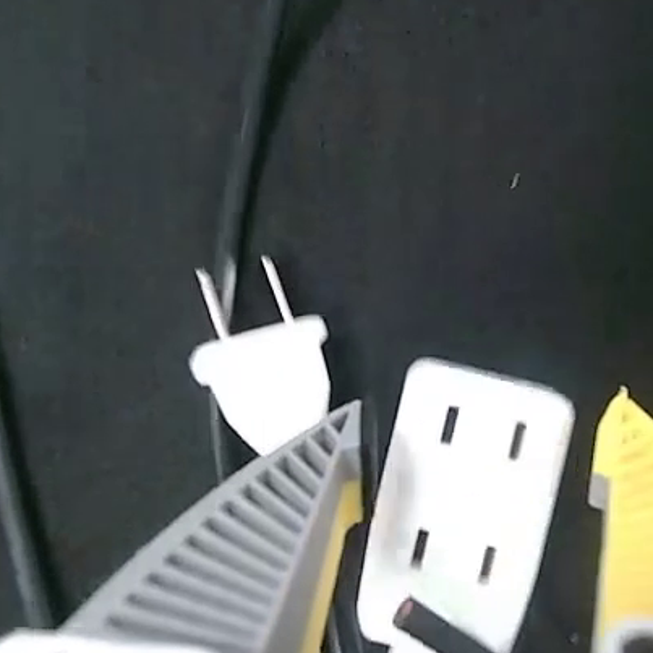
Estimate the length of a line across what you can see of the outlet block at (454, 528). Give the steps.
Actual span ≈ 3.2 cm
Endpoints: (375, 510), (543, 550)
Span in the image = √((543 - 375)² + (550 - 510)²) = 173 px
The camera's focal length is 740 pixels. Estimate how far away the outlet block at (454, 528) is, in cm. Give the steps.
Distance = focal length × actual span / span in the image = 740 × 3.2 / 173 = 13.7 cm
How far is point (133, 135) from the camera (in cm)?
13.7
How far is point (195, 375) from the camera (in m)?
0.14
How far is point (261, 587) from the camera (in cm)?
8.5
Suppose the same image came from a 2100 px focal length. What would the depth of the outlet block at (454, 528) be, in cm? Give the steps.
Distance = focal length × actual span / span in the image = 2100 × 3.2 / 173 = 38.8 cm
